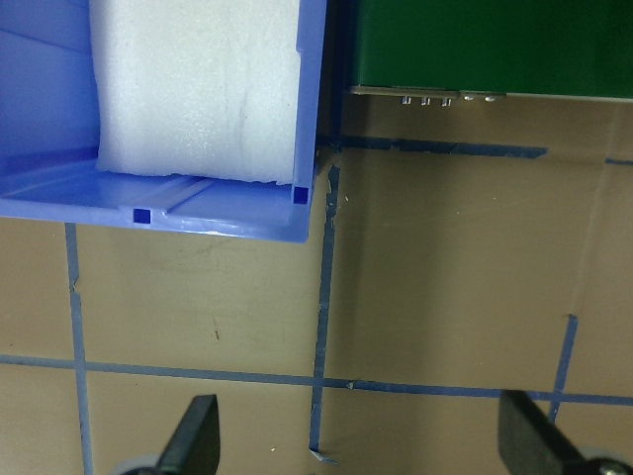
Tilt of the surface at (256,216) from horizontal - 88°
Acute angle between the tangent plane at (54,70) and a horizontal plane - 86°
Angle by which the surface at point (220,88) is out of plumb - 87°
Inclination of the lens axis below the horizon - 74°
